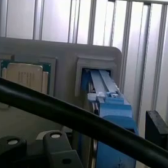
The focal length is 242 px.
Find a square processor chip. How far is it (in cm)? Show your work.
Pixel: (26, 76)
Edge pixels: (0, 74), (48, 78)
Size in the image = √((48 - 0)² + (78 - 74)²) = 48 px
True size ≈ 5.0 cm
Distance = focal length · true size / size in the image = 242 · 5.0 / 48 = 25.2 cm
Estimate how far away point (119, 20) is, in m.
0.271
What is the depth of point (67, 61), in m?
0.263
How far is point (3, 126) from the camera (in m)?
0.267
